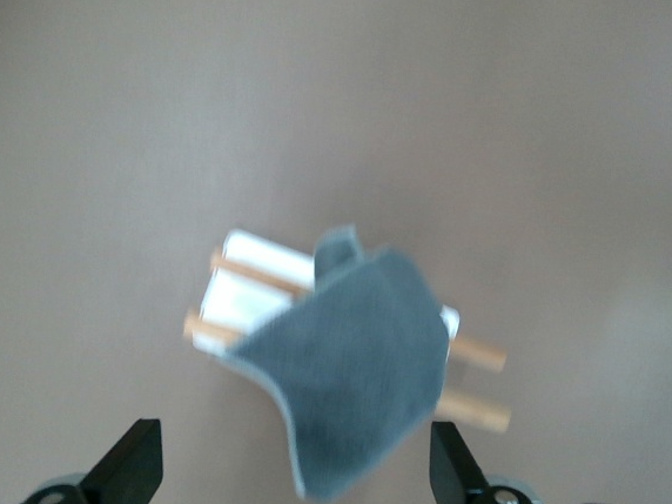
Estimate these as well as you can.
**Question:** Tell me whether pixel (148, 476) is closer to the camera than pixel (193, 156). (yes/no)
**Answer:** Yes.

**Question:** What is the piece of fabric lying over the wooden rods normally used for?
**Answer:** Wiping or drying things

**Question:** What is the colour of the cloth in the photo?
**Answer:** Greyish blue

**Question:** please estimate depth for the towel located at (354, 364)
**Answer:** 0.276 meters.

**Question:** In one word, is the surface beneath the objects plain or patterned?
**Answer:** Plain

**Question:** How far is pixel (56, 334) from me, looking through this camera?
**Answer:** 0.385 meters.

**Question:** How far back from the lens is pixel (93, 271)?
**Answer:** 0.392 meters.

